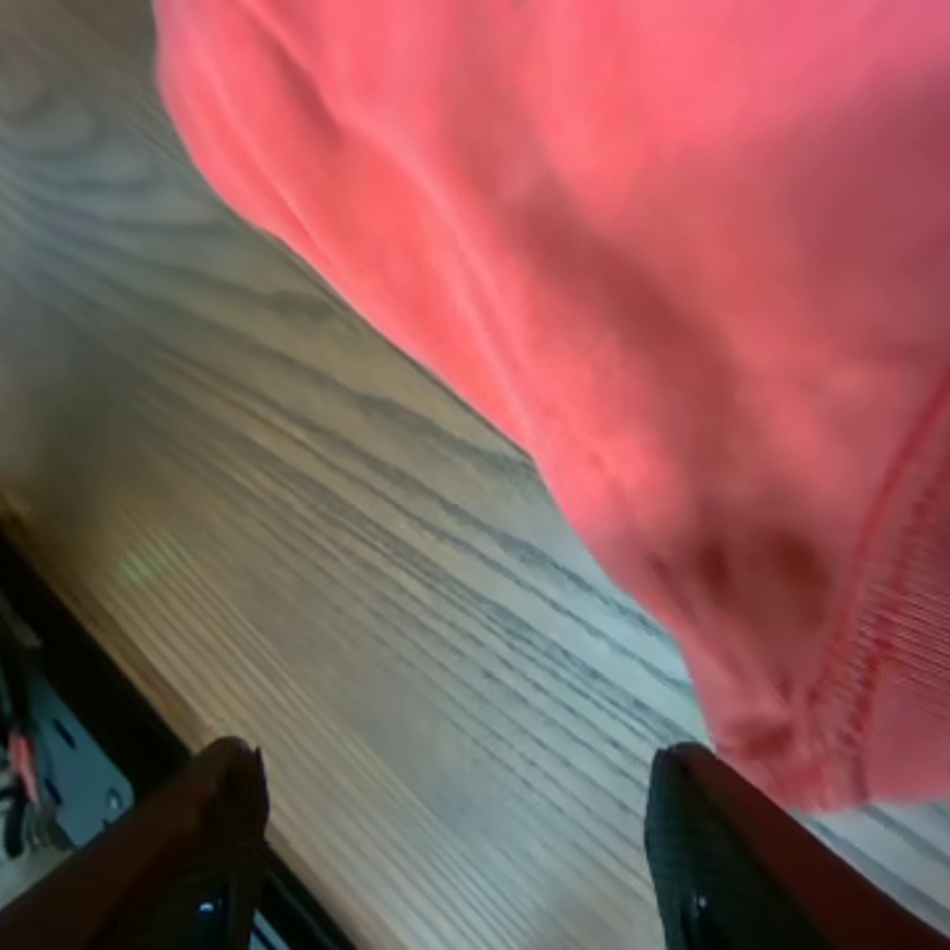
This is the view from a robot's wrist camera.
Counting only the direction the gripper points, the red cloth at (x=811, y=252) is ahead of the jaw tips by 51 mm.
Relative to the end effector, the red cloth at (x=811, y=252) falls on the right.
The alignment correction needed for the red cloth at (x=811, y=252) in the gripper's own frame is 50 mm right and 49 mm up.
